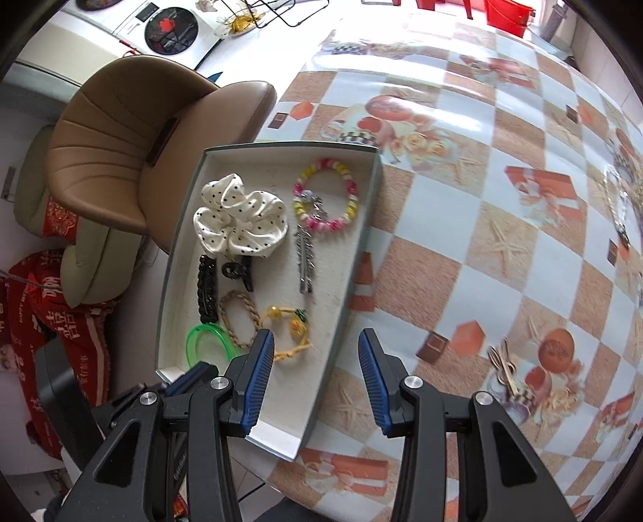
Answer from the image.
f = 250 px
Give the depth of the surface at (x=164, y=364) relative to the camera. The surface at (x=164, y=364) sits about 25.8 cm away.
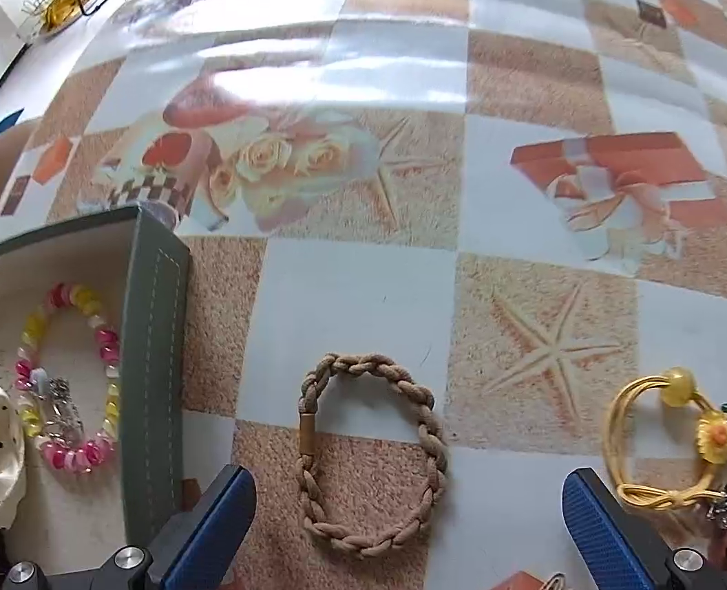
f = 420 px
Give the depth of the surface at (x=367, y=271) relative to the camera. The surface at (x=367, y=271) sits about 15.7 cm away.
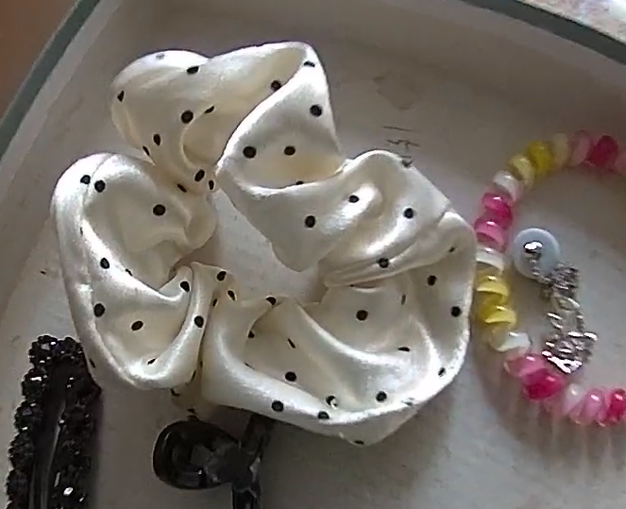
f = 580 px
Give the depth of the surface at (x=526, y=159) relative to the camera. The surface at (x=526, y=159) sits about 13.9 cm away.
